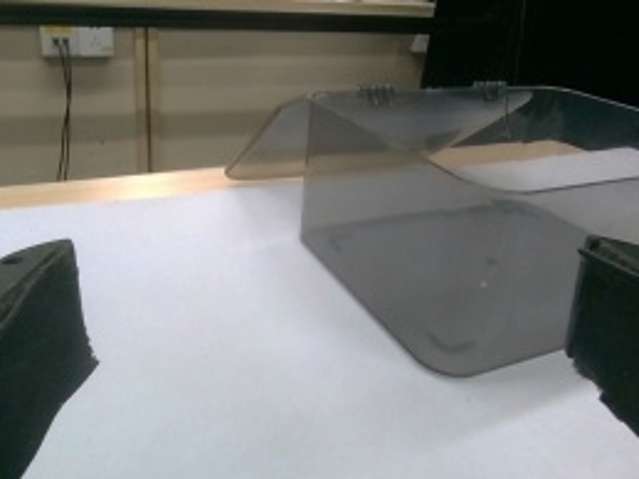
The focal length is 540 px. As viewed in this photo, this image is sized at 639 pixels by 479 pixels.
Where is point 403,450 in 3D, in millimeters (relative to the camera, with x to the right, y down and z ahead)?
(33, 84, 218)

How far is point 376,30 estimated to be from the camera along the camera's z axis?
127.0 cm

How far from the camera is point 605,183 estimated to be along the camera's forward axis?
23.5 centimetres

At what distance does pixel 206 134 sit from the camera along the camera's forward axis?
157.9 centimetres

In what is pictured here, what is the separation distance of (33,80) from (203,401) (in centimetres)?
128.8

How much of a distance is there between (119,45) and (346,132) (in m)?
1.235

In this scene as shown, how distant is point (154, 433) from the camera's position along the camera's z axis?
8.17 inches

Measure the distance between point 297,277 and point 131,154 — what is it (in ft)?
4.243

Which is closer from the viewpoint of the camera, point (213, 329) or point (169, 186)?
point (213, 329)

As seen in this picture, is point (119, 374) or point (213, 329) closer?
point (119, 374)

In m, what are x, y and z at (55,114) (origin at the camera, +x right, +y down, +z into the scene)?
(-0.675, -0.319, 1.298)

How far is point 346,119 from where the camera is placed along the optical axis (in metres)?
0.287

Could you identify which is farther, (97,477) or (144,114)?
(144,114)

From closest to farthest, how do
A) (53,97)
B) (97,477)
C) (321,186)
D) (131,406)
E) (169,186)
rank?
(97,477) → (131,406) → (321,186) → (169,186) → (53,97)

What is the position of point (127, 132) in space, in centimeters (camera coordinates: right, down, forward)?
(-53.6, -29.9, 143.6)

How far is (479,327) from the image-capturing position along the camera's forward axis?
0.246 metres

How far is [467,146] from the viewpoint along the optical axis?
42.2 cm

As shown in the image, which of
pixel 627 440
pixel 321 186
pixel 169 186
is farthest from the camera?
pixel 169 186

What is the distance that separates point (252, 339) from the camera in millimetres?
266

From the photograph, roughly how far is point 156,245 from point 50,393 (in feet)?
0.861

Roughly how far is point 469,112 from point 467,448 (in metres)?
0.262

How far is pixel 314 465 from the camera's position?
0.673ft

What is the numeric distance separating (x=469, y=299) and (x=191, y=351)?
0.129 metres
